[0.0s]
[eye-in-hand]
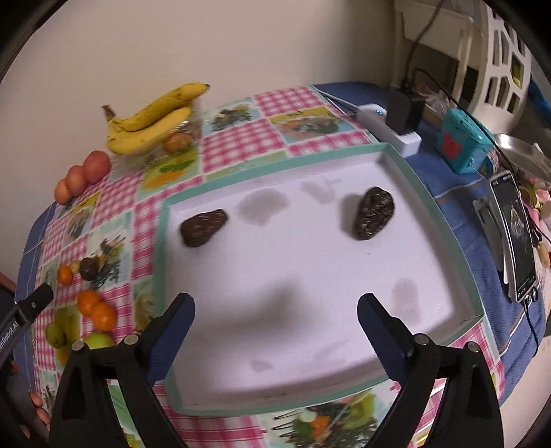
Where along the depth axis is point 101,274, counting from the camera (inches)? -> 9.2
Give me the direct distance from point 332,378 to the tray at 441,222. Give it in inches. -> 7.3
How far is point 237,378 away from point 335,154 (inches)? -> 10.2
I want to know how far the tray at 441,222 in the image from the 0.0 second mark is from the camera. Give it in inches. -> 6.7
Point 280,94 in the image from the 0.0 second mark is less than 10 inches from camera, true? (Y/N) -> N
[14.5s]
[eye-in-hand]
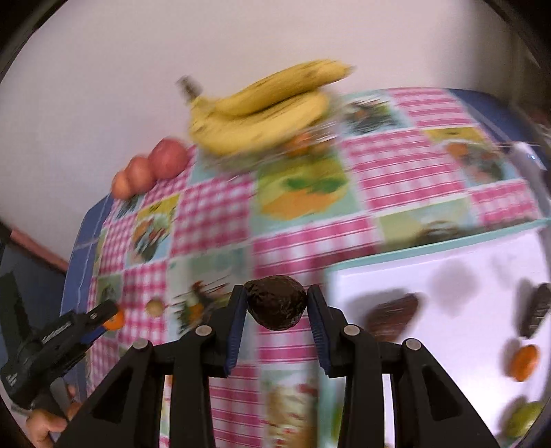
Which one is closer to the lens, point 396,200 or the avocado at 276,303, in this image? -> avocado at 276,303
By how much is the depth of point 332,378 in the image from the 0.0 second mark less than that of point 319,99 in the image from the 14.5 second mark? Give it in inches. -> 2.5
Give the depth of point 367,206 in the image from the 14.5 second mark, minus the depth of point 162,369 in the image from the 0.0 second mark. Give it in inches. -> 5.0
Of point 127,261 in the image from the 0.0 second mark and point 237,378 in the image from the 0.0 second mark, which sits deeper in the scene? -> point 127,261 in the image from the 0.0 second mark
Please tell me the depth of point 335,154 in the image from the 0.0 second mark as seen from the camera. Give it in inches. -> 9.1
